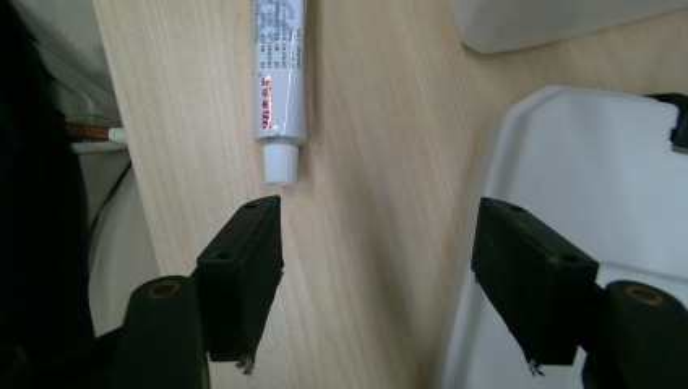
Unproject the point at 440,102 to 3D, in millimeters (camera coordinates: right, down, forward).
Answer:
(44, -41, 158)

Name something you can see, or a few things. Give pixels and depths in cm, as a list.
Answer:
- lid [599, 177]: 12.8 cm
- tube [279, 73]: 14.4 cm

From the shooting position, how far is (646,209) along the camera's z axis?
127mm

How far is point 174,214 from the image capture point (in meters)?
0.163

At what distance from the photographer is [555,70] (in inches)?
6.13

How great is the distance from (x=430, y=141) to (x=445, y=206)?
0.030 metres

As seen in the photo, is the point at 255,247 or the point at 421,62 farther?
the point at 421,62

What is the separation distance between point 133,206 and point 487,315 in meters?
0.244

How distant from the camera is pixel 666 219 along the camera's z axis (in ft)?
0.415

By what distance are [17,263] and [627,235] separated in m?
0.307

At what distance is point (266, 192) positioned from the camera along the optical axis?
6.34 inches

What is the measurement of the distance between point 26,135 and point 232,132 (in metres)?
0.155

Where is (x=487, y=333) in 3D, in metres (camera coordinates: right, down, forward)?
(0.062, 0.059, 0.150)

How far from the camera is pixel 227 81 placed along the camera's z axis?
6.45 inches

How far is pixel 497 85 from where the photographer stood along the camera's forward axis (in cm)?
15.7

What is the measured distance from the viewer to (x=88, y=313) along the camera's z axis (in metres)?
0.247

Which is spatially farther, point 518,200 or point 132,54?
point 132,54

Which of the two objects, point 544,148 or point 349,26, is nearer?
point 544,148
